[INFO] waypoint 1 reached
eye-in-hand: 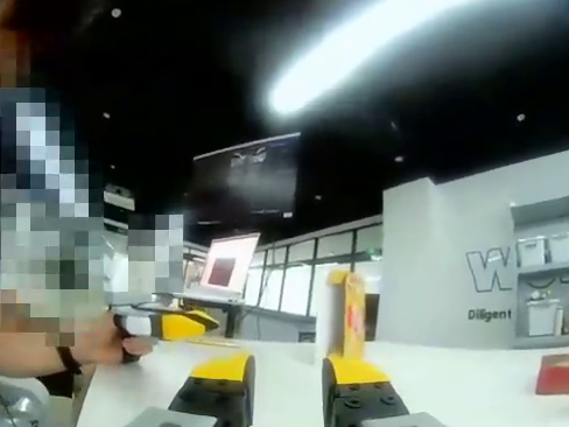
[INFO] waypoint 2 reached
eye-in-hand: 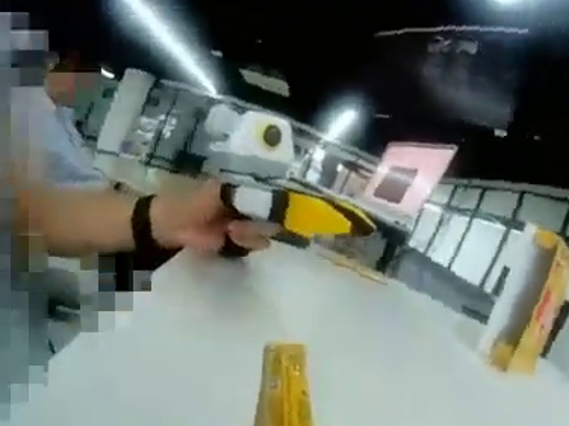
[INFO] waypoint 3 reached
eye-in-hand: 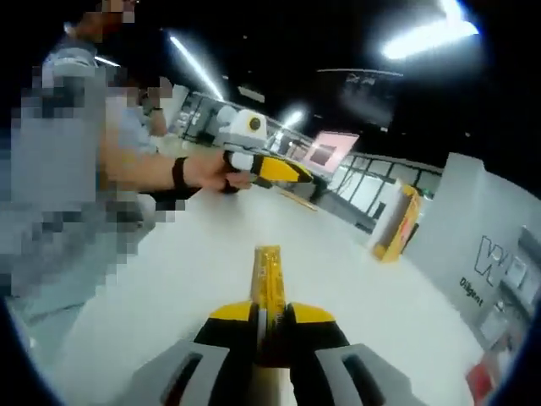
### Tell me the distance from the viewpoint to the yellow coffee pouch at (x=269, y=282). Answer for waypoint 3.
about 0.12 meters

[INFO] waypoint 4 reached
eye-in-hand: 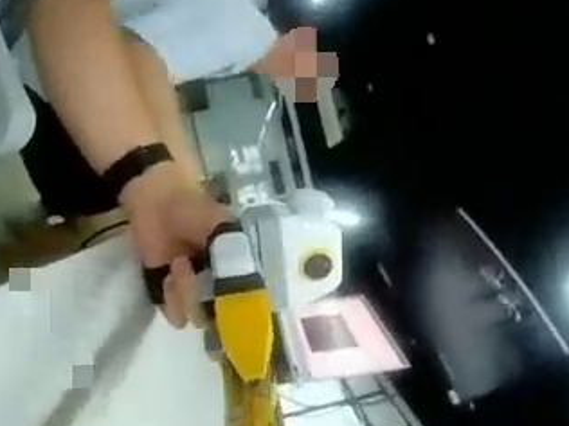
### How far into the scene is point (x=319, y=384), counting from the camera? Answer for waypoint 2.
about 0.17 meters

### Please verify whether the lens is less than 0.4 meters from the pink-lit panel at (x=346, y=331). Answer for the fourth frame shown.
no

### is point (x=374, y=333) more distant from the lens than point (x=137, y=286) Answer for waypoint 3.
yes

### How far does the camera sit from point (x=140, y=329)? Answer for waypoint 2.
about 0.15 meters

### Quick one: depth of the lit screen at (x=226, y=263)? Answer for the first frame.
about 0.92 meters

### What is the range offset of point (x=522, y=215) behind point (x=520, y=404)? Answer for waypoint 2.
about 3.33 meters

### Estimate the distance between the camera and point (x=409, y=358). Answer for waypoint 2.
about 0.26 meters

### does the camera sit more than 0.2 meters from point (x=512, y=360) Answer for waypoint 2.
yes

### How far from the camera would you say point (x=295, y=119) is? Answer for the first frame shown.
about 2.49 meters

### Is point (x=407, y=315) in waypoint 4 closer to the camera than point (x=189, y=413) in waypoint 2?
no

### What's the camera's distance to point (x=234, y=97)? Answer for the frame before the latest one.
about 4.31 meters

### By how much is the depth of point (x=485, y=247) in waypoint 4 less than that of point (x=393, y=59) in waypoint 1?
0.61 meters

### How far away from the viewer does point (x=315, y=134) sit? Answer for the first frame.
about 2.66 meters

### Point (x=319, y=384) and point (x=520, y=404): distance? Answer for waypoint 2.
about 0.28 meters

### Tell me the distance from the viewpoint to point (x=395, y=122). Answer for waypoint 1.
about 2.24 meters

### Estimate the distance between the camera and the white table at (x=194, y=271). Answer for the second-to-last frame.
about 0.12 meters

